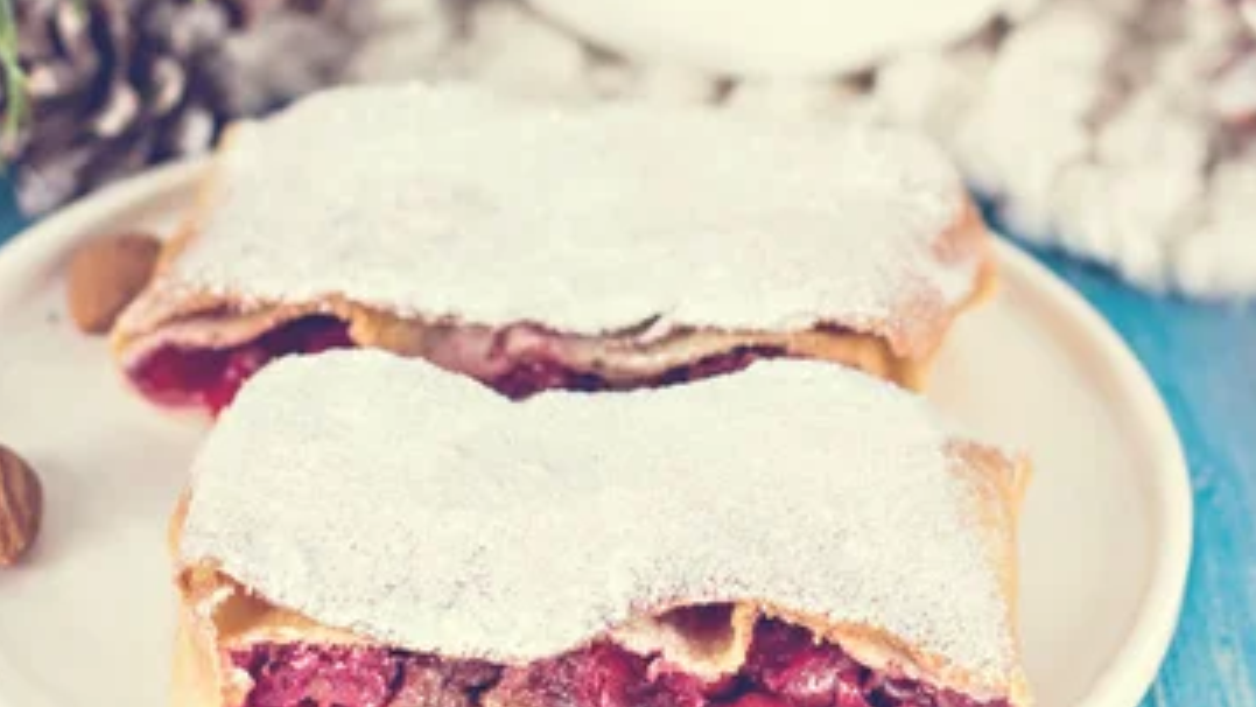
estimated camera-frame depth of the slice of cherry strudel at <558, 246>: 51.1cm.
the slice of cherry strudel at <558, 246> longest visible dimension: 11.1cm.
